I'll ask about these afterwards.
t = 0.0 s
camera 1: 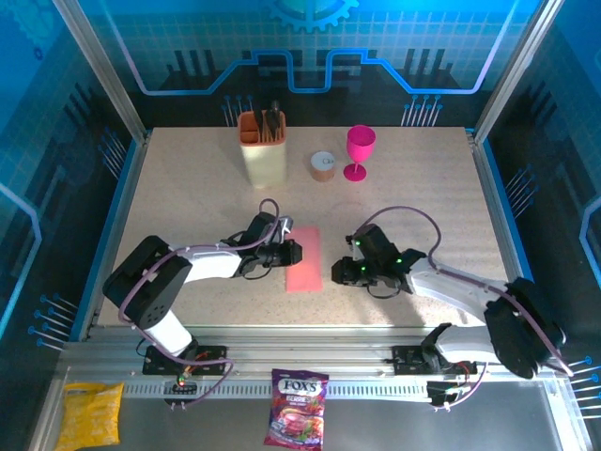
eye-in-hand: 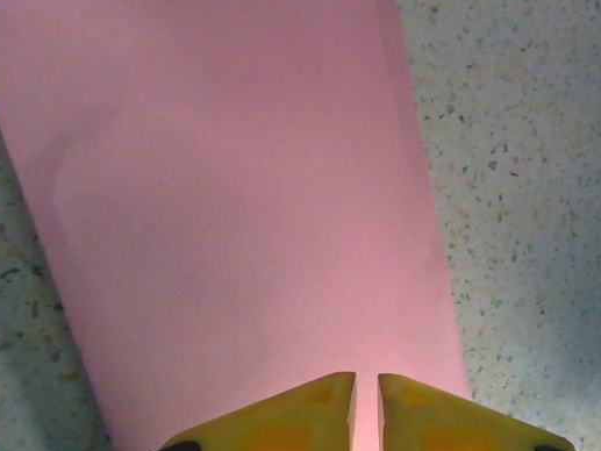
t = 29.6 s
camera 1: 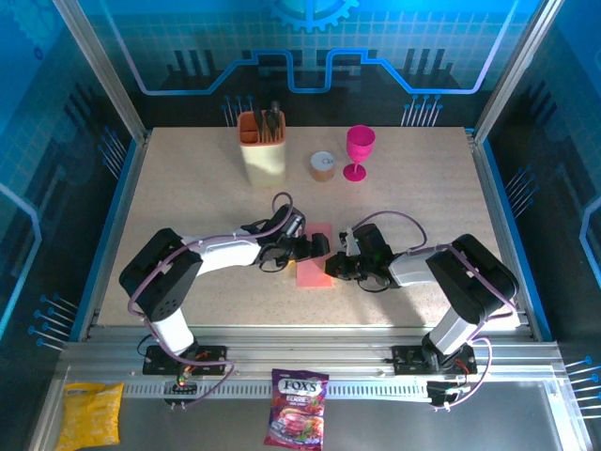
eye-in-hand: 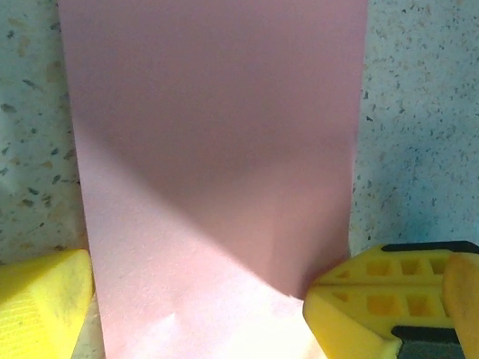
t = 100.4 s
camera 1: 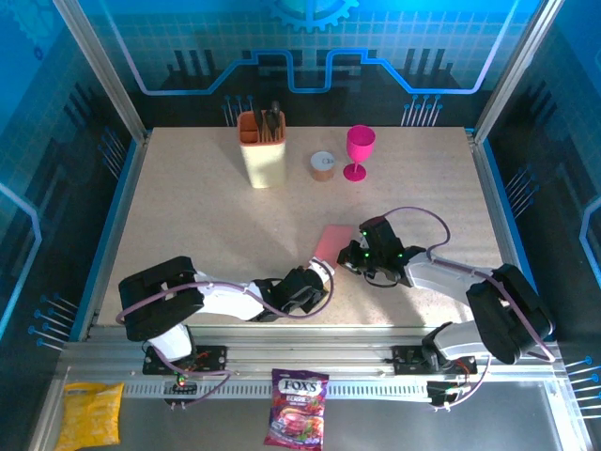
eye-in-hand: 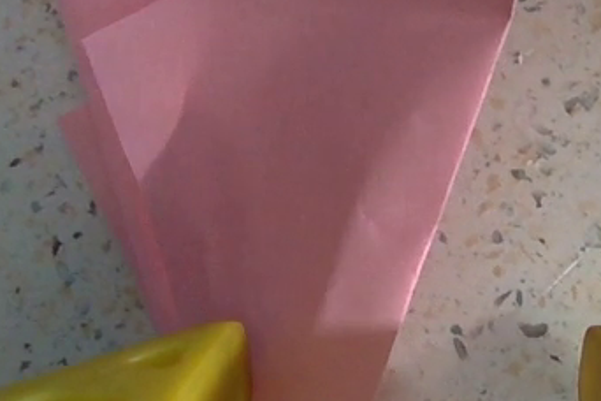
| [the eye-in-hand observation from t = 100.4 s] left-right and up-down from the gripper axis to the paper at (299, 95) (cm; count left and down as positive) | [+2.0, -2.0] |
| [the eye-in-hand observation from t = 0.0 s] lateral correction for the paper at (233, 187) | left |
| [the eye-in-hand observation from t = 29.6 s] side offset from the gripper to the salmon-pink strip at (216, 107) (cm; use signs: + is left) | +1.6 |
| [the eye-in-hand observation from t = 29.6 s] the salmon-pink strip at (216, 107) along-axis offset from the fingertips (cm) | 3.6 |
